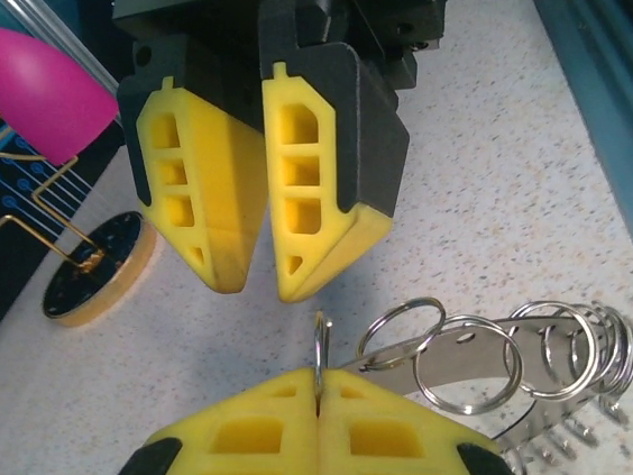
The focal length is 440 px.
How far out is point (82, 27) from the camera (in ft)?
2.358

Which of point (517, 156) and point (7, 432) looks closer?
point (517, 156)

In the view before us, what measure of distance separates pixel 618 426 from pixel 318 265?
0.165m

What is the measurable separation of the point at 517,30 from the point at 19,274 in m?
0.701

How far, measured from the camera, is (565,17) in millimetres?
399

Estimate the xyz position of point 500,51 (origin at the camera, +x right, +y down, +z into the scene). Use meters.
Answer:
(0.172, -0.175, 0.407)

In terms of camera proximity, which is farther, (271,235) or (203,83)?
(271,235)

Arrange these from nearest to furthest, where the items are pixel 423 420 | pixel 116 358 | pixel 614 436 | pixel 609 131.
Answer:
1. pixel 423 420
2. pixel 614 436
3. pixel 609 131
4. pixel 116 358

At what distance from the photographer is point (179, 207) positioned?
13.7cm

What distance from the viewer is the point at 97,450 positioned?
1.104 ft

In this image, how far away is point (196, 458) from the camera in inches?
2.37

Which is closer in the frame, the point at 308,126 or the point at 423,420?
the point at 423,420

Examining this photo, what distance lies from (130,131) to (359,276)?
21.4 cm

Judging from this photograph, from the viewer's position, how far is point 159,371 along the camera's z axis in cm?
36.0

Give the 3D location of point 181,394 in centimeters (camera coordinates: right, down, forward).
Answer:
(-10.3, 11.9, 33.1)

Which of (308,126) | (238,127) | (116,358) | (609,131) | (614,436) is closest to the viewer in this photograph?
(308,126)

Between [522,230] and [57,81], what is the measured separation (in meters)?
0.372

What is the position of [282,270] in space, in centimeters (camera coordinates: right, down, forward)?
(-1.0, 0.9, 12.2)

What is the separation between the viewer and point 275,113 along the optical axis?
107 mm

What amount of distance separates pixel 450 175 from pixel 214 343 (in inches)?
8.90

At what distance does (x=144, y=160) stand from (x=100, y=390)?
12.93 inches

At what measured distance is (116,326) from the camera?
1.430 ft

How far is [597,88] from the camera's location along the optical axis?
325 mm
